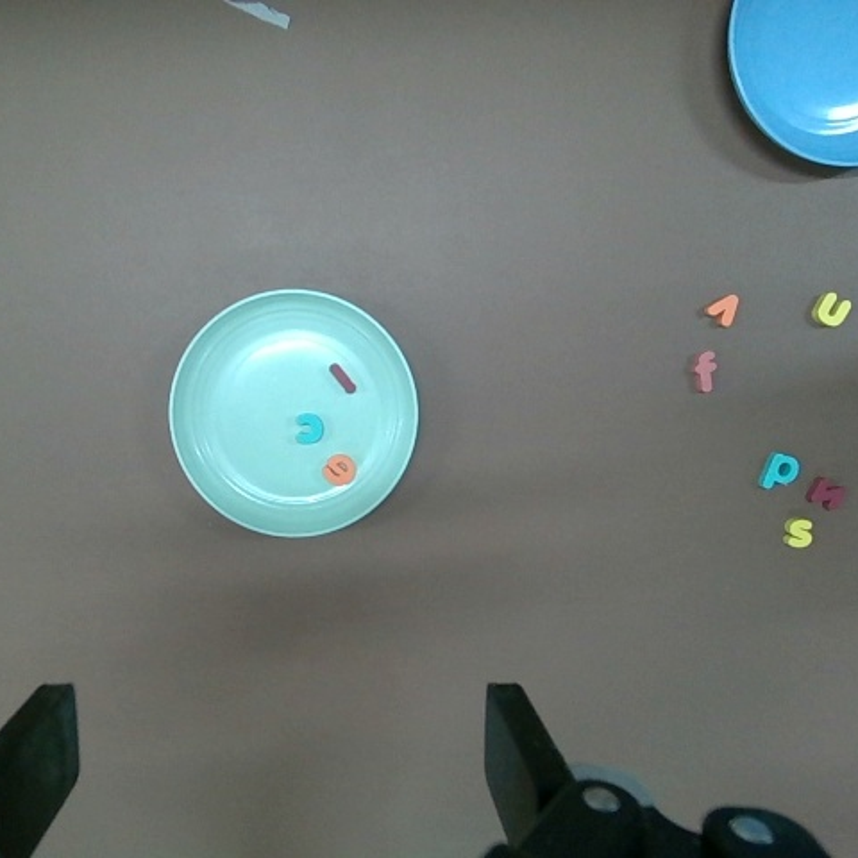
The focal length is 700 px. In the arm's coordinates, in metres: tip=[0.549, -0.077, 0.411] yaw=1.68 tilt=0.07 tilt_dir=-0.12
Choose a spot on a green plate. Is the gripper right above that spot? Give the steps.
Green plate: at (292, 383)
Going straight down, the gripper lands at: (322, 436)
Offset right in the picture ≈ -0.023 m
Offset up in the picture ≈ 0.044 m
Picture right, in the arm's axes = (cos(yaw), sin(yaw)) = (cos(1.68), sin(1.68)) = (-0.109, 0.994)
Picture up, in the arm's axes = (-sin(yaw), cos(yaw)) = (-0.994, -0.109)
Move = offset right · picture right + offset up · picture up = -0.023 · (-0.109, 0.994) + 0.044 · (-0.994, -0.109) = (-0.041, -0.028) m
Goal = tip + move = (0.549, -0.077) + (-0.041, -0.028) = (0.508, -0.105) m
Length of the move = √((-0.041)² + (-0.028)²) = 0.050 m
Lined up (within 0.02 m)? 0.050 ≥ 0.02, so no
